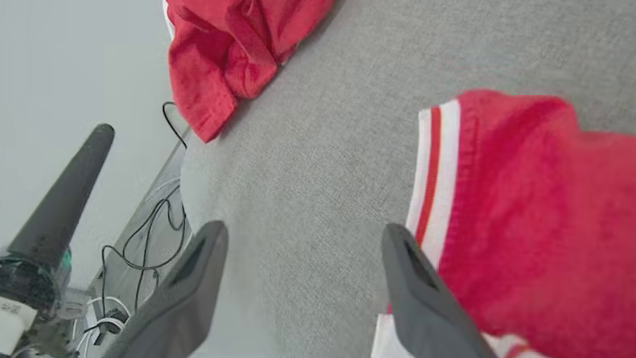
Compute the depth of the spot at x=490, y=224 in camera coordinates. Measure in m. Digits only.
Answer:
0.135
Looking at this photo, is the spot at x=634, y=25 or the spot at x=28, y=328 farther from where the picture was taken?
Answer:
spot at x=28, y=328
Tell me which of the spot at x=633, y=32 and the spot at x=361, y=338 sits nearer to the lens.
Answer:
spot at x=633, y=32
